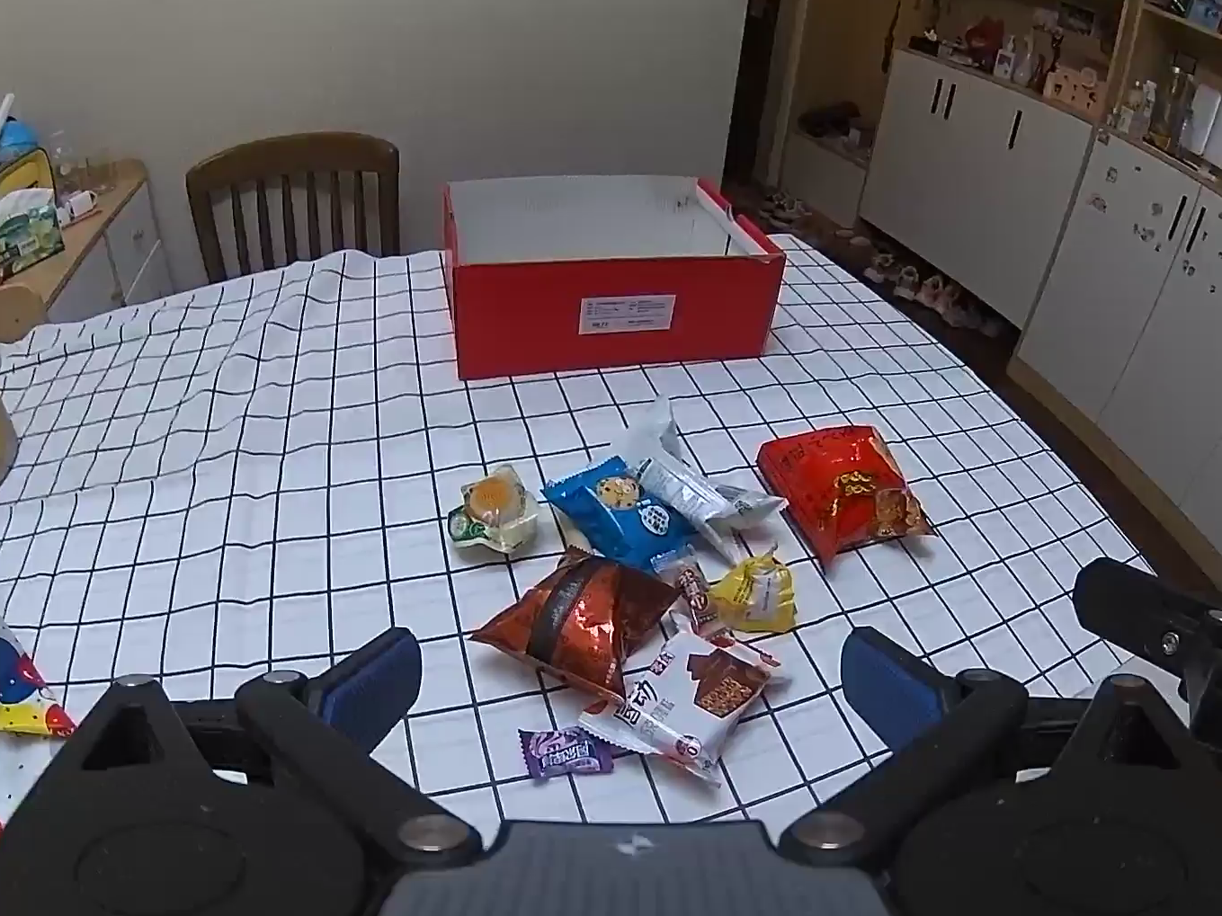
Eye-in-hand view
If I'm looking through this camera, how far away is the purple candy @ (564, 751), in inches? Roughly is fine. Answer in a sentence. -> In camera coordinates, the purple candy @ (564, 751) has a depth of 12 inches.
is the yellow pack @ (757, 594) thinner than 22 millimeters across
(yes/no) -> no
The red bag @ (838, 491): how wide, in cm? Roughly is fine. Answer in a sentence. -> The red bag @ (838, 491) has a width of 8 centimeters.
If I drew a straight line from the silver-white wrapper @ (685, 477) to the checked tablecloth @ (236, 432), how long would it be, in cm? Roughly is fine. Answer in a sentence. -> The straight-line distance between the silver-white wrapper @ (685, 477) and the checked tablecloth @ (236, 432) is 35 centimeters.
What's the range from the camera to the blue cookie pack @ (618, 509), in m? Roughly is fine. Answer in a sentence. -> The depth of the blue cookie pack @ (618, 509) is 0.40 meters.
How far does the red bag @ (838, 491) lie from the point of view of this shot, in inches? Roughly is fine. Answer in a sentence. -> In this image, the depth of the red bag @ (838, 491) is roughly 16 inches.
